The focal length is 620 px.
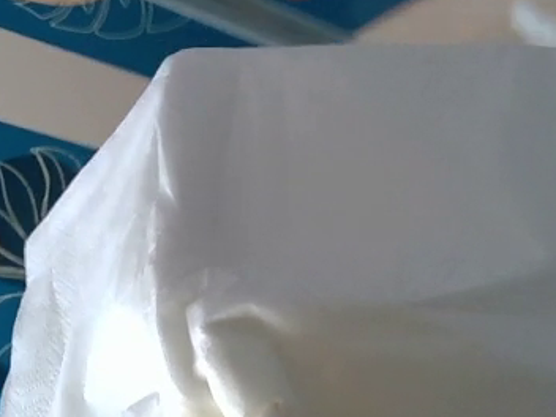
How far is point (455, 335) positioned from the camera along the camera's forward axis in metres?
0.134

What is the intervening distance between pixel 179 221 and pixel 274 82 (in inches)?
1.93

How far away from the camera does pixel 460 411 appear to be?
13.0 centimetres

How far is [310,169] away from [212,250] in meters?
0.033

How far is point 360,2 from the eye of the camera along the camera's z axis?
2.641ft

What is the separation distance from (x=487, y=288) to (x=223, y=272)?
0.059 meters

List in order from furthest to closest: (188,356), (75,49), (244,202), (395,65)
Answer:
(75,49) > (395,65) > (244,202) > (188,356)

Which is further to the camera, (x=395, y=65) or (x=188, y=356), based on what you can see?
(x=395, y=65)

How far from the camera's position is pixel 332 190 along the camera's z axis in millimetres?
150

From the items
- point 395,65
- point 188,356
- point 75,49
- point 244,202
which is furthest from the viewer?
point 75,49

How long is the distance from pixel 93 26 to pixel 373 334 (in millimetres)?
742

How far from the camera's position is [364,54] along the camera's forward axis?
16.9 cm

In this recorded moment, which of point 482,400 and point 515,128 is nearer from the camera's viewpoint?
point 482,400

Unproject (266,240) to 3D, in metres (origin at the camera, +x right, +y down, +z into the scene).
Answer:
(-0.003, 0.008, 0.141)

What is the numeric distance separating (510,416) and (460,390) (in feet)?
0.043

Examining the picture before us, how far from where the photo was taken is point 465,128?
0.159m

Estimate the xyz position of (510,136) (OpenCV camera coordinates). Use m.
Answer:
(0.058, -0.018, 0.158)

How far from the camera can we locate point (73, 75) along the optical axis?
766mm

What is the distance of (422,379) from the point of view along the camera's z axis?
0.427ft

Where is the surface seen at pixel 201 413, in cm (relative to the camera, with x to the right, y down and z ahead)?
(-1.4, 3.8, 11.2)

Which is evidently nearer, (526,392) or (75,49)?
(526,392)

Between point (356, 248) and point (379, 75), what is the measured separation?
51 millimetres

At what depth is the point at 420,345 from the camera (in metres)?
0.132
